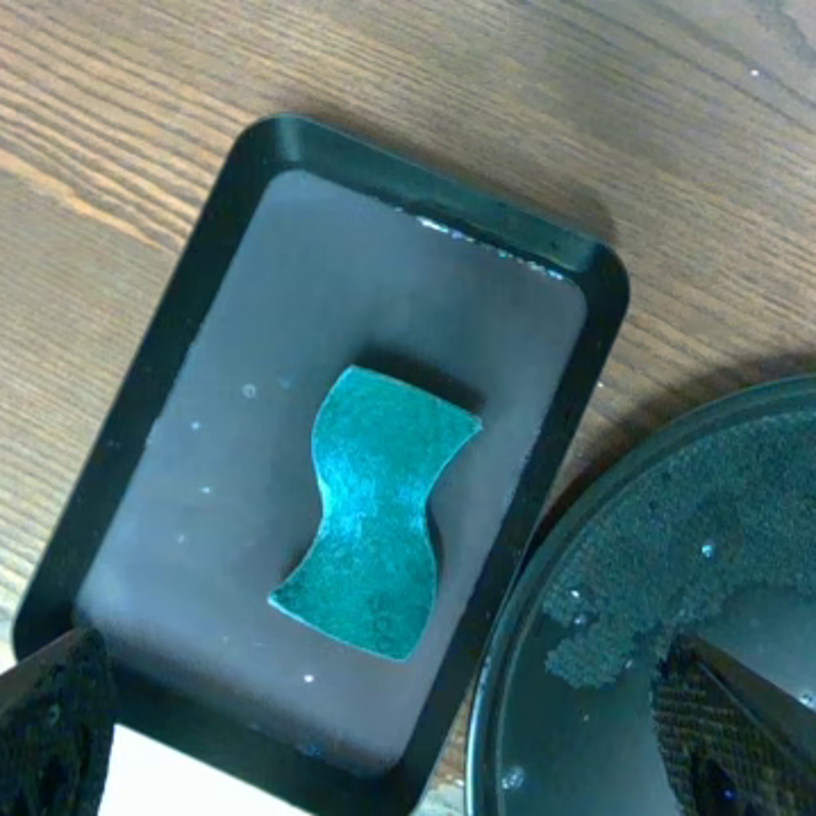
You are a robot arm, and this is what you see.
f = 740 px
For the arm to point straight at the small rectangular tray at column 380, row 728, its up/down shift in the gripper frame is 21.1 cm down.
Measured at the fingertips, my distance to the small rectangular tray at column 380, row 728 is 27.2 cm.
